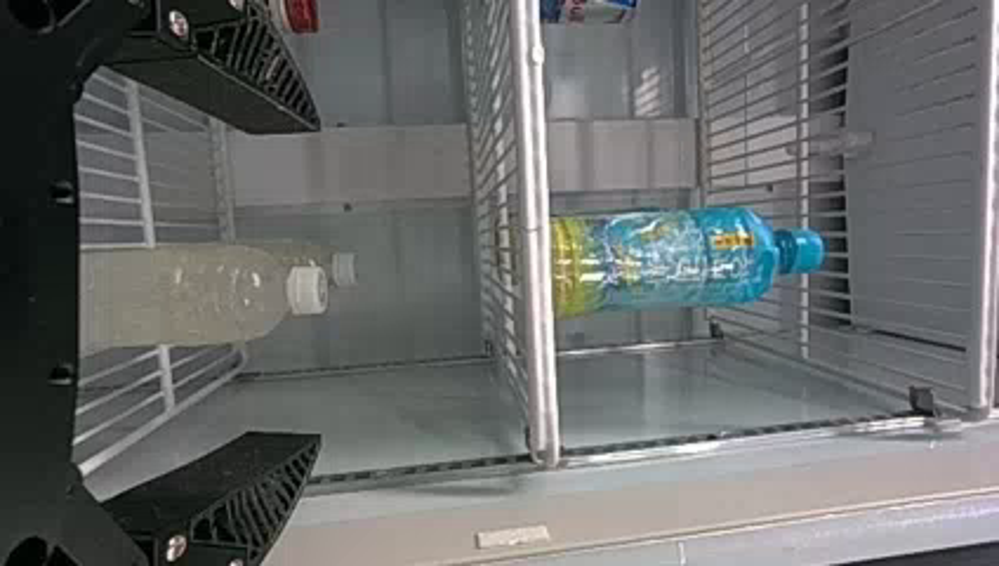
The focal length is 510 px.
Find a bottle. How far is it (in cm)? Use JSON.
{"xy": [651, 258], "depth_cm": 31.7}
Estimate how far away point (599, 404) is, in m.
0.421
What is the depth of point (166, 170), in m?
0.548
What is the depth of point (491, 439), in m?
0.362
